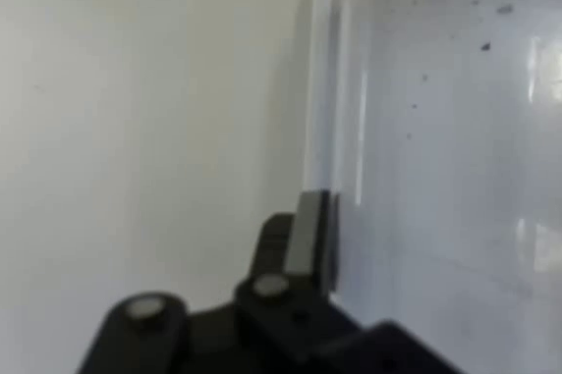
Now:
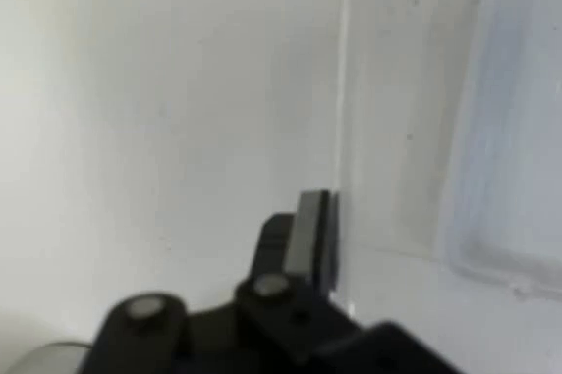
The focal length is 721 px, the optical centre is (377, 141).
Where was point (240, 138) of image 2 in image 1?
[70, 218]
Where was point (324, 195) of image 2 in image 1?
on the gripper
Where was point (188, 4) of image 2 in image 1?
[20, 29]
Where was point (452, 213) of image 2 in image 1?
hidden
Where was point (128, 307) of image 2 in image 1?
on the gripper
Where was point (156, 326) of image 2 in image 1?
on the gripper
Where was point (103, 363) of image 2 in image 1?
on the gripper
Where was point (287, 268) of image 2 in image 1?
on the gripper
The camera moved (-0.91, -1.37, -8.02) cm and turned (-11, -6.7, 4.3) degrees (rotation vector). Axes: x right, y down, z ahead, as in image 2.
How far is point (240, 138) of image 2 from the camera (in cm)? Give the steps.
Same point in image 1: (70, 218)
Lens distortion: small
With the camera's turn undone = (70, 218) rotated by (11, 6.7, -4.3) degrees = (168, 98)
Shift in x = 168 − 240 = -72 px
Pixels from centre = 168 − 377 = -209 px
Depth = (focal length × move right − pixels from centre × move ahead) / shift = (721 × (-0.91) − (-209) × (-8.02)) / (-72) = (-656.11 − 1676.18) / (-72) = -2332.29 / (-72) = 32.4 cm
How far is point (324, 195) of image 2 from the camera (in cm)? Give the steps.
Same point in image 1: it moves with the camera, so can't triangulate
Depth ≈ 15.6 cm
